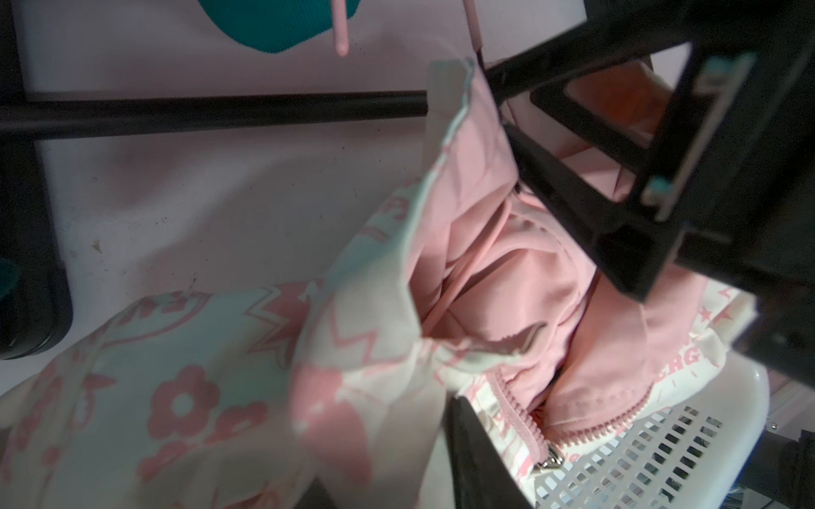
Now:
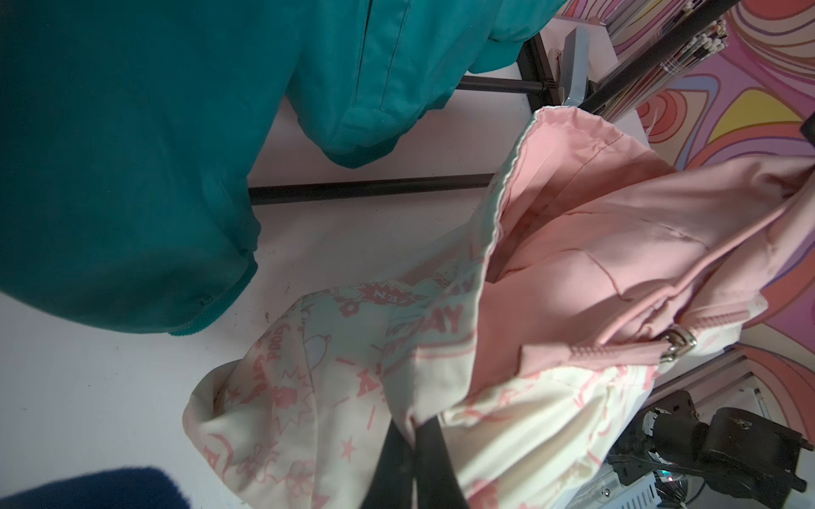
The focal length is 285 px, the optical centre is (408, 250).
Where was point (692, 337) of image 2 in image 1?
moved
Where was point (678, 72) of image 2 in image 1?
out of view
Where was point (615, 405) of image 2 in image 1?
moved
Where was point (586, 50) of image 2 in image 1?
out of view
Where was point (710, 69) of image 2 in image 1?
out of view
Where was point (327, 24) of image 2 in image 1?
out of view
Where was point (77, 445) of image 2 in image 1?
out of view
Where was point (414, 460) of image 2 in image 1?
on the gripper
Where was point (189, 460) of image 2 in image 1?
out of view
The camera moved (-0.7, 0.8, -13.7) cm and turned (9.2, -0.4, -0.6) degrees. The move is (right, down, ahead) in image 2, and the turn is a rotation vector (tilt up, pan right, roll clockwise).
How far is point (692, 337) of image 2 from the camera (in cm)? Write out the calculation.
Match in image 1: it moved, so can't triangulate
Estimated depth ≈ 14.0 cm
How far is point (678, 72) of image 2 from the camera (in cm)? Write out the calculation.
Match in image 1: out of view, so can't triangulate
Estimated depth ≈ 45.4 cm
